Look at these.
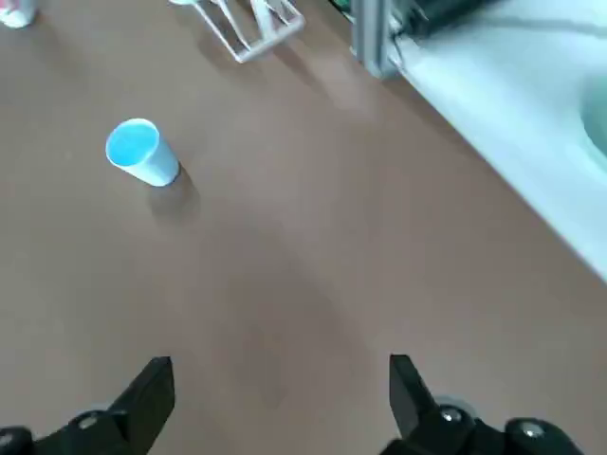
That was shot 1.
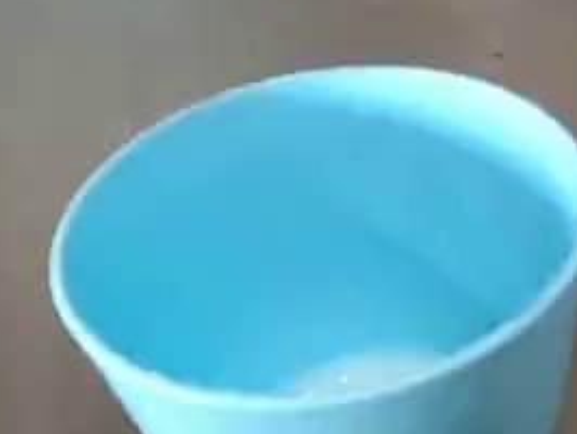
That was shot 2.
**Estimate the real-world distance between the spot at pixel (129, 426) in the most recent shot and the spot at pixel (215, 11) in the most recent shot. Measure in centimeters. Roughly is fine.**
23cm

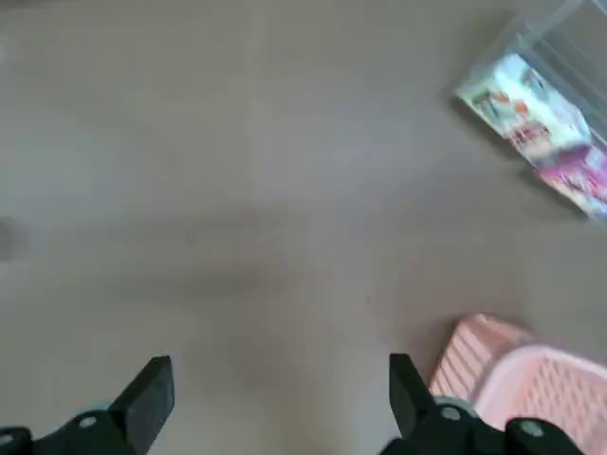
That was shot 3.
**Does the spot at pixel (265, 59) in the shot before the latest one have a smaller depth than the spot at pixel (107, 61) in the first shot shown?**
Yep

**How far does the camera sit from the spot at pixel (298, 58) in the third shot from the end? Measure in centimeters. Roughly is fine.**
60cm

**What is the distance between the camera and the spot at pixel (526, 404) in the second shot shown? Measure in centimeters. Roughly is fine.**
10cm

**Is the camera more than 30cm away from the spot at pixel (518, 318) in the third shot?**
Yep

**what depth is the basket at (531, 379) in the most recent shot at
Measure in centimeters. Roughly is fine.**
64cm

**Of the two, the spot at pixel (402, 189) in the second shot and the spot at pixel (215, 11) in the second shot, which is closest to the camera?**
The spot at pixel (402, 189) in the second shot

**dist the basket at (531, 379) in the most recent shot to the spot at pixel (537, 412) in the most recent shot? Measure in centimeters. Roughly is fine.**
5cm

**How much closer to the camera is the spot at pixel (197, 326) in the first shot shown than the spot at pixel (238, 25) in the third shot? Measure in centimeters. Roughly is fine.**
8cm

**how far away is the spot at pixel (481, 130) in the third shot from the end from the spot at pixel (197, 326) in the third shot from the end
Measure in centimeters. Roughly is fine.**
47cm

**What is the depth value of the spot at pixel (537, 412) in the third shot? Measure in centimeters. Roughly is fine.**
61cm

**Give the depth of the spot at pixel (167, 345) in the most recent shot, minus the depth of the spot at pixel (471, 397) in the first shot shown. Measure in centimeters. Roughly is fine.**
22cm

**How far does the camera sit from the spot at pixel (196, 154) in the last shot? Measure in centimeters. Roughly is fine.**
59cm

